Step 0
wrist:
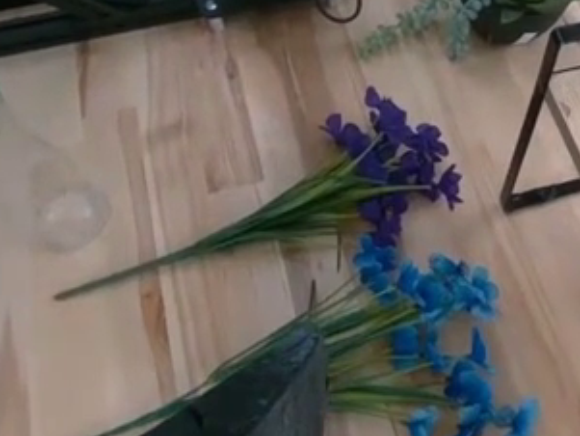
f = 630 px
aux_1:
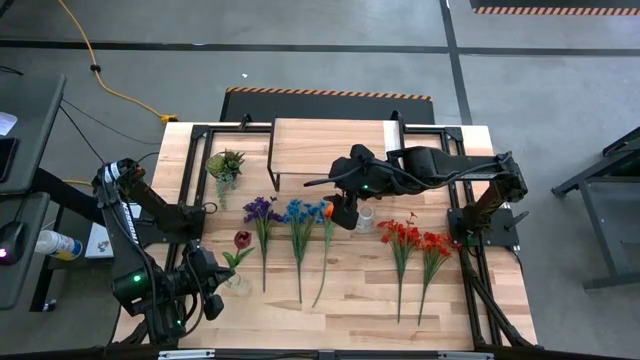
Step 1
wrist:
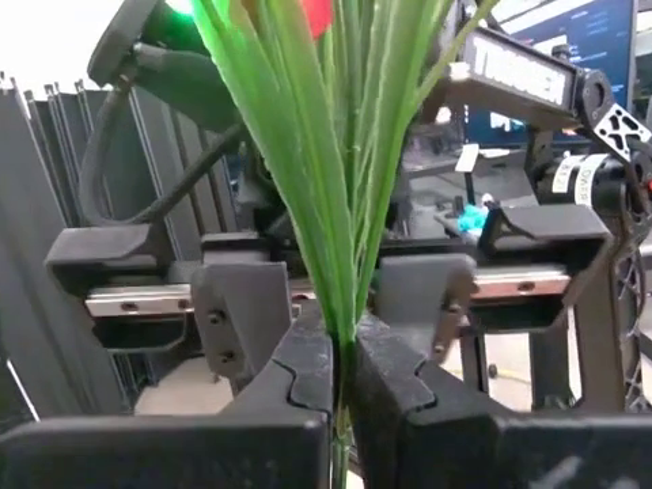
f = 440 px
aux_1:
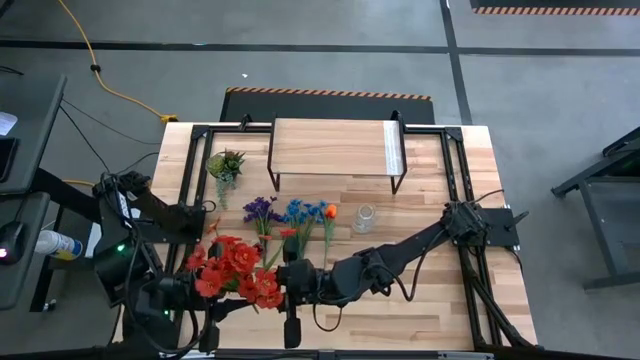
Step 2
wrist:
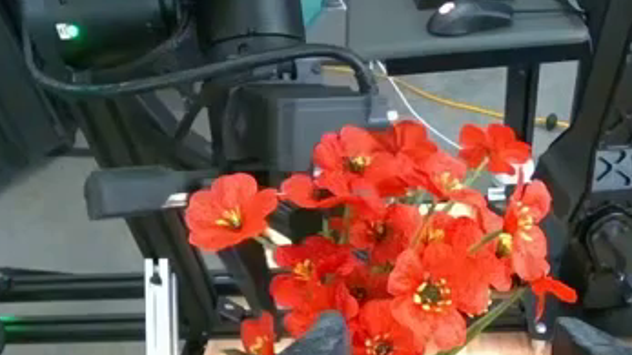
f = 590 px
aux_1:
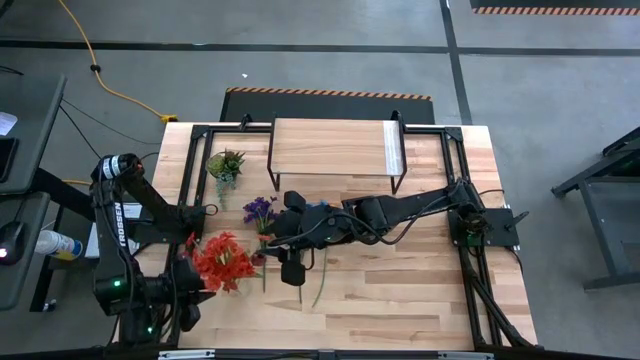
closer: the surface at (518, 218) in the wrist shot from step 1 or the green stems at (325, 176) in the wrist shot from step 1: The green stems at (325, 176) in the wrist shot from step 1
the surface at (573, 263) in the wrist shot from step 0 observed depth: 43 centimeters
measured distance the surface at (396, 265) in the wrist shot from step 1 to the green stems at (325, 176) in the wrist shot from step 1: 6 centimeters
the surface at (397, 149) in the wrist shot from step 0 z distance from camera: 46 centimeters
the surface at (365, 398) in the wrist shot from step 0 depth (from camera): 40 centimeters
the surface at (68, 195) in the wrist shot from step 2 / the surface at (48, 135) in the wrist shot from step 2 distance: 38 centimeters
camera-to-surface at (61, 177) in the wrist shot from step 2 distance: 236 centimeters
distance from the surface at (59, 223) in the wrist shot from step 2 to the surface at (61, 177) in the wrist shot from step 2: 30 centimeters
